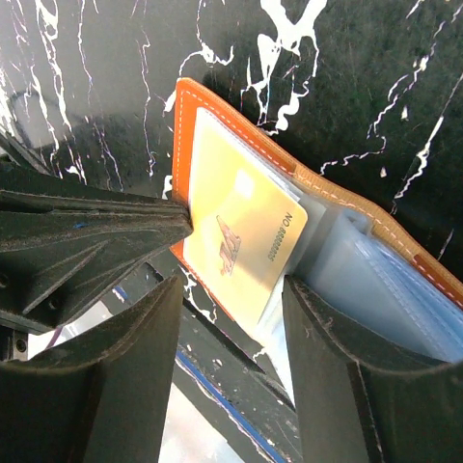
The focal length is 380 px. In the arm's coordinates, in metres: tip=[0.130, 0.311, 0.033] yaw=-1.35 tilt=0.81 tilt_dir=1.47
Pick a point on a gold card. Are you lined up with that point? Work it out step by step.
Gold card: at (249, 222)
Going straight down, the gripper lands at: (249, 273)
Offset right in the picture: about -0.001 m
Offset up in the picture: about 0.025 m
Picture right, in the arm's axes = (cos(yaw), sin(yaw)) = (cos(-1.35), sin(-1.35)) = (0.219, -0.976)
Picture up, in the arm's axes = (-sin(yaw), cos(yaw)) = (0.976, 0.219)
Move = offset right * picture right + offset up * picture up = -0.001 * (0.219, -0.976) + 0.025 * (0.976, 0.219) = (0.024, 0.006) m
Goal = tip + move = (0.130, 0.311) + (0.024, 0.006) = (0.154, 0.317) m
Distance to move = sqrt(0.024^2 + 0.006^2) = 0.025 m
Lined up (within 0.02 m)? 0.025 >= 0.02, so no
